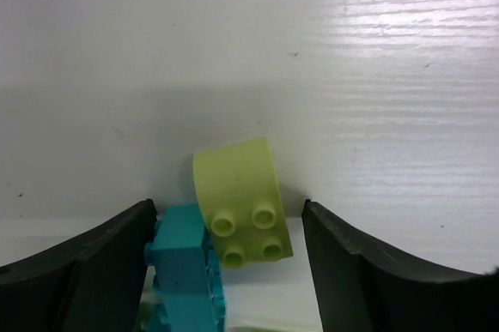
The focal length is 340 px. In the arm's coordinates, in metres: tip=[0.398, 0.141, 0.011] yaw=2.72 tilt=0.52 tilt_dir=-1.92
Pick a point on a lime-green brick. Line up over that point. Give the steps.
Lime-green brick: pixel (241, 206)
Spot straight below the gripper: (227, 209)
Gap right in the image ≈ 0.007 m
Gap up in the image ≈ 0.014 m
Image right, in the arm's axes = (cos(yaw), sin(yaw)) = (cos(2.72), sin(2.72)) = (-0.912, 0.409)
Image up, in the arm's axes = (-sin(yaw), cos(yaw)) = (-0.409, -0.912)
Move = gap right × image right + gap up × image up = 0.007 × (-0.912, 0.409) + 0.014 × (-0.409, -0.912) = (-0.012, -0.010) m
Goal = tip + move = (0.398, 0.141) + (-0.012, -0.010) = (0.386, 0.131) m
Distance to move = √((-0.012)² + (-0.010)²) = 0.016 m
Lined up to begin with (within 0.02 m)? 0.016 < 0.02, so yes
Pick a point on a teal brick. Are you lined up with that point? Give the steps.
Teal brick: pixel (184, 287)
Spot straight below the gripper: (227, 209)
Gap right in the image ≈ -0.015 m
Gap up in the image ≈ -0.017 m
Image right, in the arm's axes = (cos(yaw), sin(yaw)) = (cos(2.72), sin(2.72)) = (-0.912, 0.409)
Image up, in the arm's axes = (-sin(yaw), cos(yaw)) = (-0.409, -0.912)
Move = gap right × image right + gap up × image up = -0.015 × (-0.912, 0.409) + (-0.017) × (-0.409, -0.912) = (0.021, 0.009) m
Goal = tip + move = (0.398, 0.141) + (0.021, 0.009) = (0.419, 0.150) m
Distance to move = √(0.021² + 0.009²) = 0.023 m
Lined up (within 0.02 m)? 0.023 ≥ 0.02, so no
